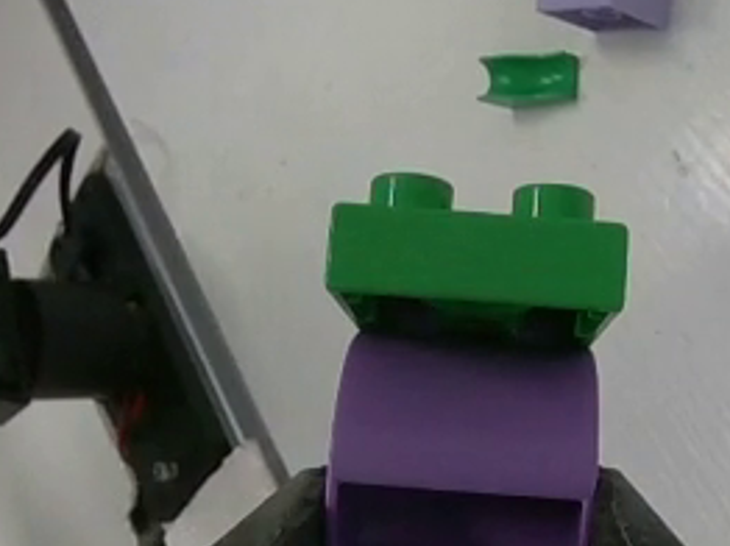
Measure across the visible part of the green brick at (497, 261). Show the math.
Physical size ≈ 3.1 cm
Edge pixels: (328, 248), (626, 271)
Apparent size = √((626 - 328)² + (271 - 248)²) = 299 px
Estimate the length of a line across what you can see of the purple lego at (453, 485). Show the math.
Physical size ≈ 3.0 cm
Edge pixels: (331, 476), (592, 497)
Apparent size = √((592 - 331)² + (497 - 476)²) = 262 px
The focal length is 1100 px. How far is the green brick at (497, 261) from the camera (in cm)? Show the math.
Depth = focal length · physical size / apparent size = 1100 · 3.1 / 299 = 11.4 cm
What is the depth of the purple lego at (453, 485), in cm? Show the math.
Depth = focal length · physical size / apparent size = 1100 · 3.0 / 262 = 12.6 cm
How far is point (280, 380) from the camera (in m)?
0.511
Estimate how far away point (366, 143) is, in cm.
46.8
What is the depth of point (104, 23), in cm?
62.9
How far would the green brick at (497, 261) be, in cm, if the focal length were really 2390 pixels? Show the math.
Depth = focal length · physical size / apparent size = 2390 · 3.1 / 299 = 24.8 cm
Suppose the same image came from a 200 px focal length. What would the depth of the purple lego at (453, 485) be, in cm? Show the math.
Depth = focal length · physical size / apparent size = 200 · 3.0 / 262 = 2.3 cm
